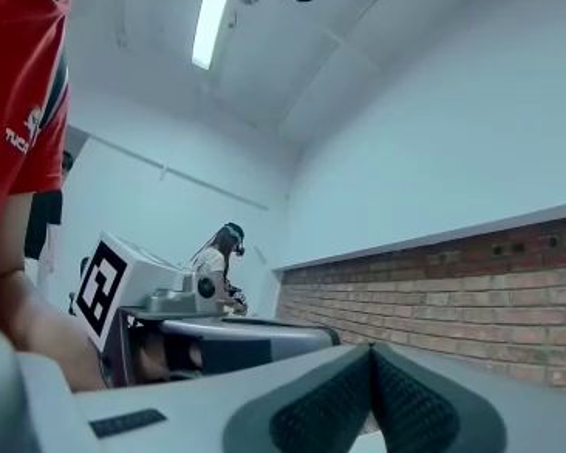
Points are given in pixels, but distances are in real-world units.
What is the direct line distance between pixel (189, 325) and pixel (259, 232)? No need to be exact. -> 281cm
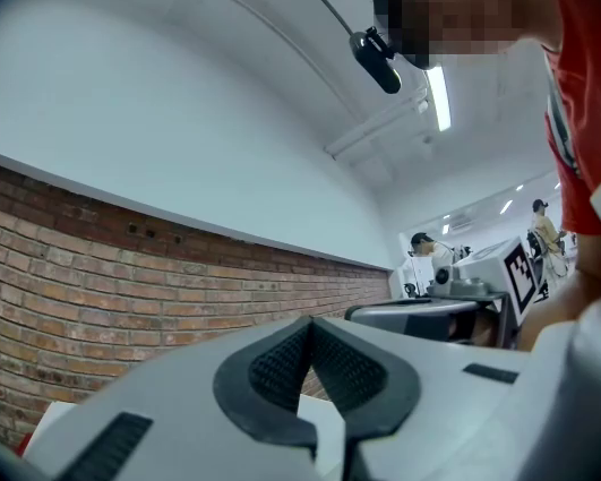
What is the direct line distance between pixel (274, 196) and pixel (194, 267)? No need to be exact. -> 62cm
